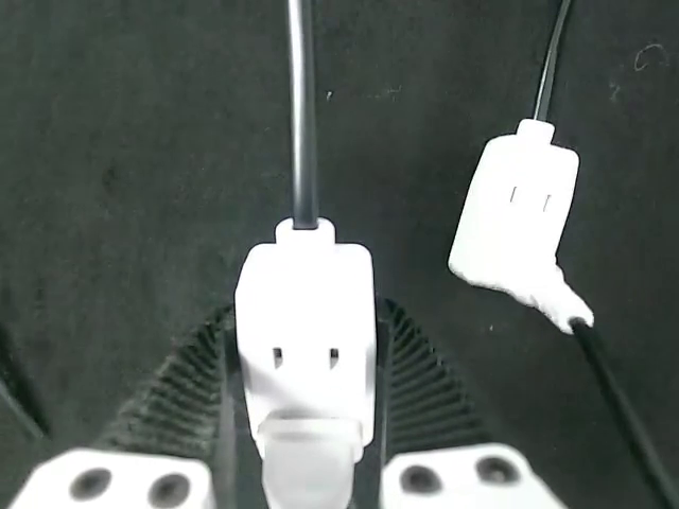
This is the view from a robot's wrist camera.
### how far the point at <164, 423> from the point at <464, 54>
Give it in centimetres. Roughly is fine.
15 cm

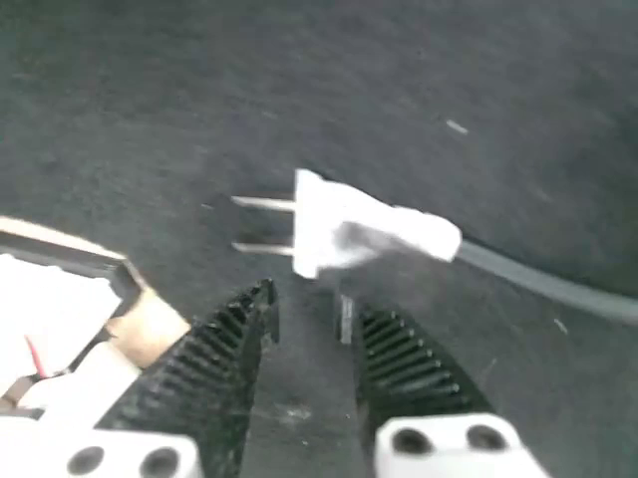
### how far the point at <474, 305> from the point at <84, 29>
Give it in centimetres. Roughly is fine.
12 cm

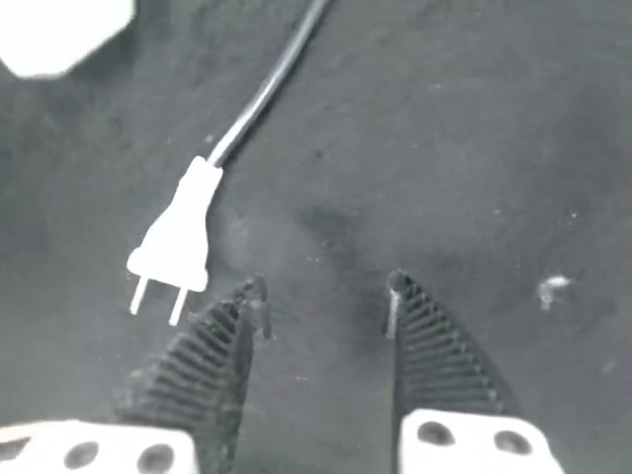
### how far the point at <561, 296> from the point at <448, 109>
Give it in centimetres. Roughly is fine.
8 cm

